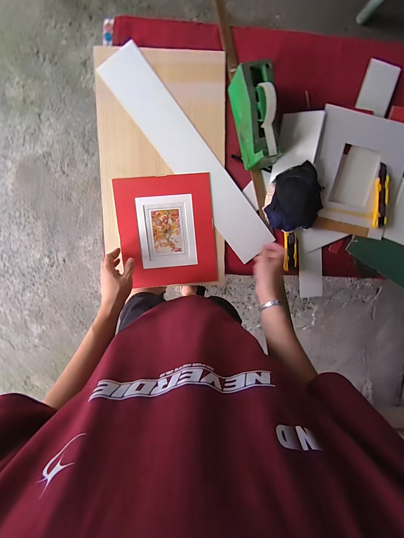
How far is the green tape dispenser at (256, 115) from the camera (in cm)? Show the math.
Edges: (248, 62), (262, 169)
True span parallel to the image plane ≈ 24.9 cm
Apparent span = √((262 - 248)² + (169 - 62)²) = 108 px
Focal length ≈ 240 px
Distance = focal length · true span / apparent span = 240 · 24.9 / 108 = 55.3 cm
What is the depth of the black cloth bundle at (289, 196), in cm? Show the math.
Edges: (306, 160), (306, 229)
True span parallel to the image plane ≈ 17.5 cm
Apparent span = 229 - 160 = 69 px
Distance = focal length · true span / apparent span = 240 · 17.5 / 69 = 60.9 cm
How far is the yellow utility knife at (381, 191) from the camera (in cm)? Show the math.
Edges: (383, 162), (377, 228)
True span parallel to the image plane ≈ 17.1 cm
Apparent span = √((383 - 377)² + (228 - 162)²) = 66 px
Distance = focal length · true span / apparent span = 240 · 17.1 / 66 = 62.2 cm
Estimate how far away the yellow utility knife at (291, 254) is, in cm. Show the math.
Edges: (290, 232), (290, 270)
True span parallel to the image plane ≈ 10.5 cm
Apparent span = 270 - 232 = 38 px
Distance = focal length · true span / apparent span = 240 · 10.5 / 38 = 66.3 cm
